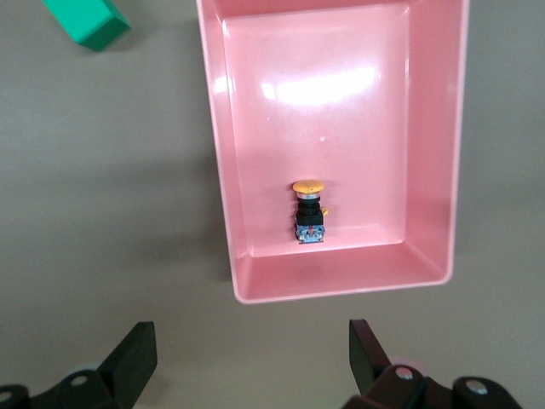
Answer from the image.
Using the gripper's own axes, the move from the fingertips to the pink tray located at (339, 93) is 9.2 centimetres to the right, 16.8 centimetres up and 25.4 centimetres forward.
From the lens, the green cube located at (94, 23) is about 32.8 centimetres away.
I need to move sideways to line up with the green cube located at (94, 23), and the move is 16.9 centimetres to the left.
